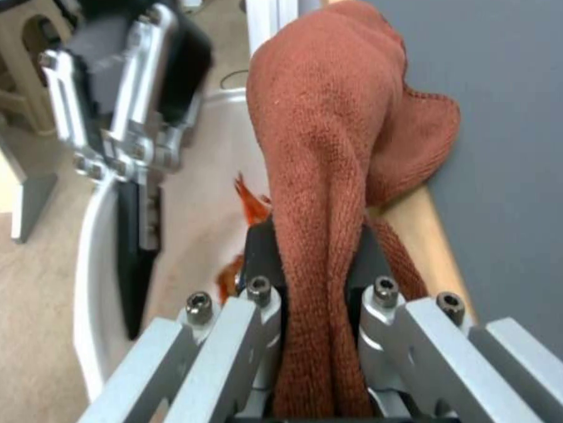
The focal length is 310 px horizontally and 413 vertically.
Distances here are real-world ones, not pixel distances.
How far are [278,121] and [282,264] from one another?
0.041 m

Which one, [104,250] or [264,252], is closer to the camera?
[264,252]

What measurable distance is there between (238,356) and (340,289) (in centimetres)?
4.0

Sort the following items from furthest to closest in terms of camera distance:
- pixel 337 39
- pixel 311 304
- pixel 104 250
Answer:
pixel 104 250
pixel 337 39
pixel 311 304

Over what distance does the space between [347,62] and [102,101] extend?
150 mm

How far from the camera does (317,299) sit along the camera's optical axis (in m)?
0.094

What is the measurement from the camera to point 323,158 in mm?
107

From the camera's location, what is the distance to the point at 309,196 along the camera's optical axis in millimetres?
102

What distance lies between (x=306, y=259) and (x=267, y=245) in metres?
0.021

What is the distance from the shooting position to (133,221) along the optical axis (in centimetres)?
17.9

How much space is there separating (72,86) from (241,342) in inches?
6.76

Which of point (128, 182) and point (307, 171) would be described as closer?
point (307, 171)

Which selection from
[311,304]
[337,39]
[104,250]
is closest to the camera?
[311,304]

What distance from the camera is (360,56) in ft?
0.410

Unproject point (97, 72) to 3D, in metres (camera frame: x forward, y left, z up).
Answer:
(0.178, 0.108, 0.061)

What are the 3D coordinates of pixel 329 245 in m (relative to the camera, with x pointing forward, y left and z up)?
(0.101, -0.016, -0.008)

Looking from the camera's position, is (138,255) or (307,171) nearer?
(307,171)

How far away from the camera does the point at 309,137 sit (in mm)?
107

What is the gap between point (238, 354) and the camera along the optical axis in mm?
69

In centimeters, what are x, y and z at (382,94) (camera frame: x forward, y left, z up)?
(12.5, -4.1, 3.6)

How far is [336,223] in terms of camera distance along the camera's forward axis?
10.2 centimetres

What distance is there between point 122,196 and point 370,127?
142 mm

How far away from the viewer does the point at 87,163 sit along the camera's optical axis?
0.184m
